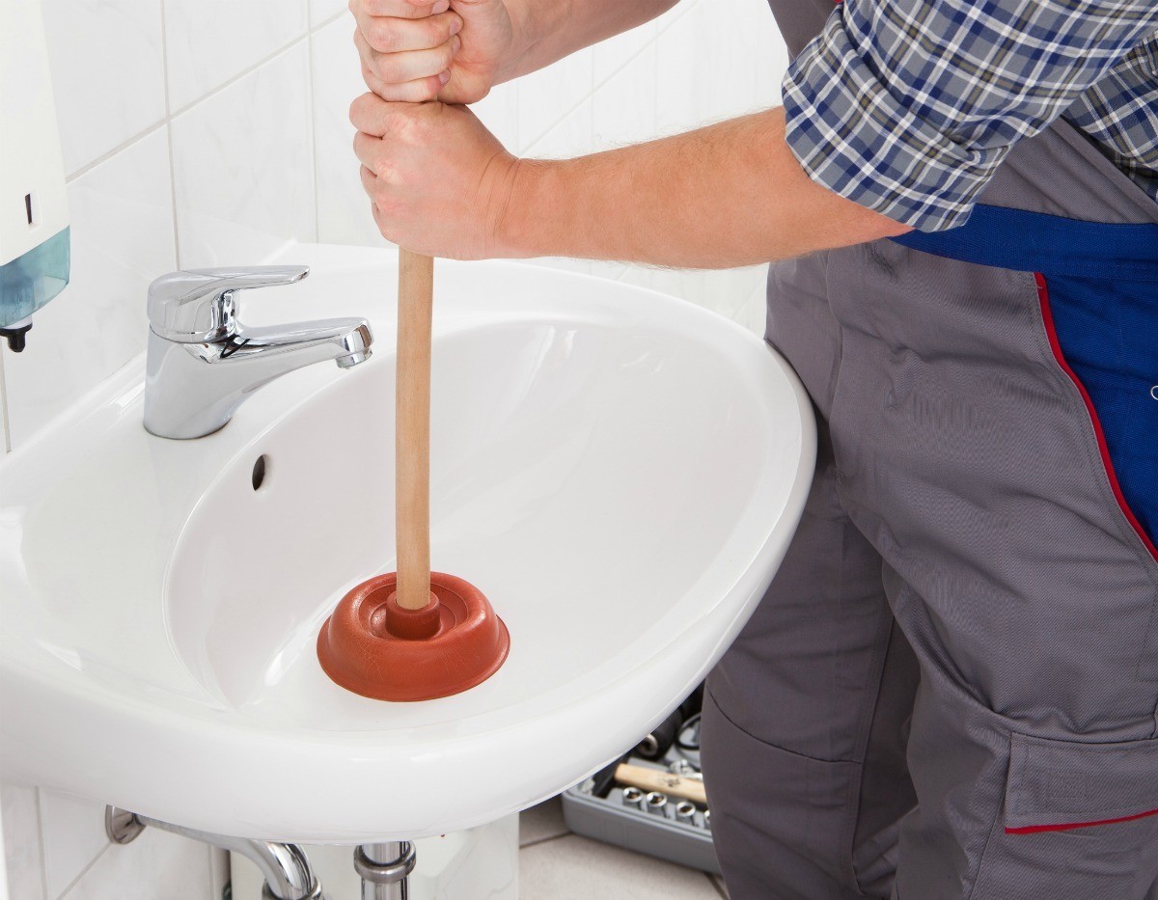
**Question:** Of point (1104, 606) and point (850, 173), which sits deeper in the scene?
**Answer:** point (1104, 606)

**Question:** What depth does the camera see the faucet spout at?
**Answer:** 1.21 metres

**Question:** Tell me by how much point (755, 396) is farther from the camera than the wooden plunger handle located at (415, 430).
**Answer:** 0.18 metres

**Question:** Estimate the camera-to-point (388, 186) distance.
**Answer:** 1.22 metres

